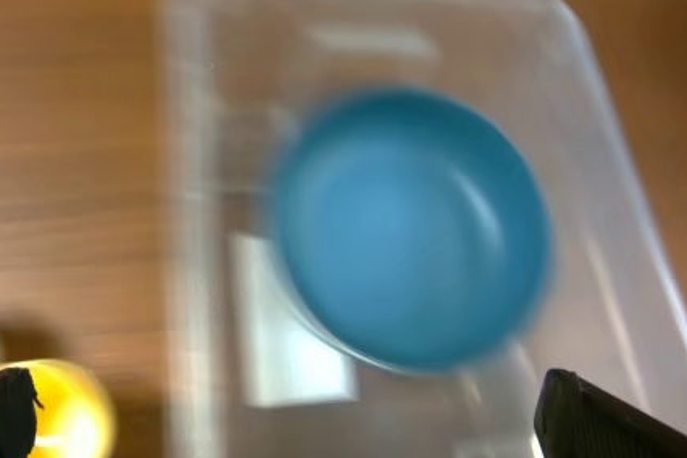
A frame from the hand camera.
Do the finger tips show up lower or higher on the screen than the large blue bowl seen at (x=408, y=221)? lower
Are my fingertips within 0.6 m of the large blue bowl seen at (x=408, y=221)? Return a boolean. true
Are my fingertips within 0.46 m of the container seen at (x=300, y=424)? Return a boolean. true
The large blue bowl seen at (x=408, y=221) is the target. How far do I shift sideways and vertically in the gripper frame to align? 0.089 m right, 0.112 m down
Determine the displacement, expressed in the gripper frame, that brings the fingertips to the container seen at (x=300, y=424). 0.007 m right, 0.217 m down, 0.184 m forward
